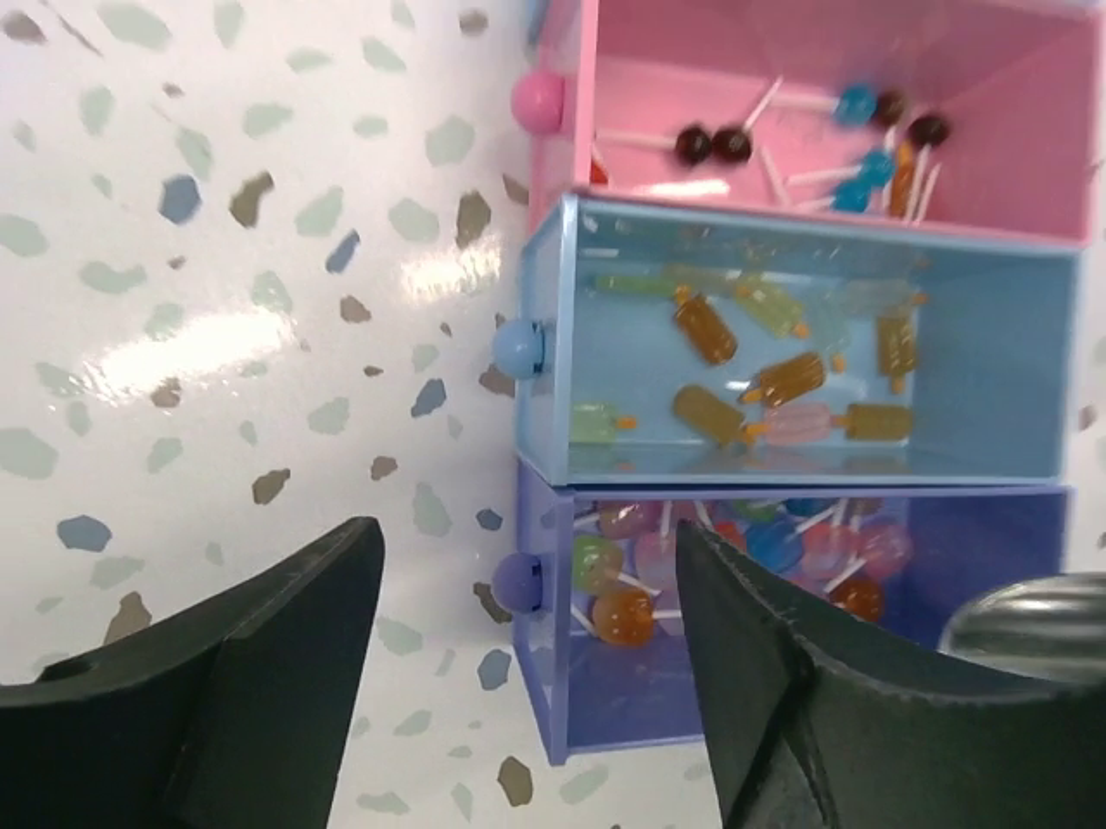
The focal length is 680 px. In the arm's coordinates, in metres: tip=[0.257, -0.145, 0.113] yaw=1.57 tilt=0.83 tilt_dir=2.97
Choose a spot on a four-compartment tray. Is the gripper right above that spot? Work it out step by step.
Four-compartment tray: pixel (647, 68)
Where the gripper would land: (488, 480)
Offset right in the picture: about 0.056 m
Offset up in the picture: about 0.149 m
Picture right, in the arm's axes = (cos(yaw), sin(yaw)) = (cos(1.57), sin(1.57)) = (0.001, 1.000)
Picture up, in the arm's axes = (-sin(yaw), cos(yaw)) = (-1.000, 0.001)
Move = offset right * picture right + offset up * picture up = 0.056 * (0.001, 1.000) + 0.149 * (-1.000, 0.001) = (-0.149, 0.056) m
Goal = tip + move = (0.257, -0.145) + (-0.149, 0.056) = (0.108, -0.089) m
Length of the move = sqrt((-0.149)^2 + 0.056^2) = 0.159 m
Lined up (within 0.02 m)? 0.159 >= 0.02, so no
